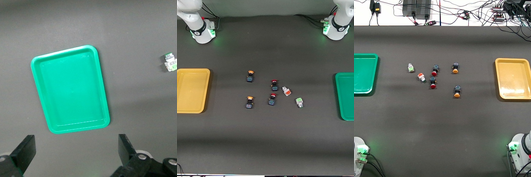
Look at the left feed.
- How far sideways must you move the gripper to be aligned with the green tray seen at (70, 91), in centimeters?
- My estimate is 5 cm to the left.
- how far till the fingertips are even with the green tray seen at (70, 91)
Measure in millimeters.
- Around 427 mm forward.
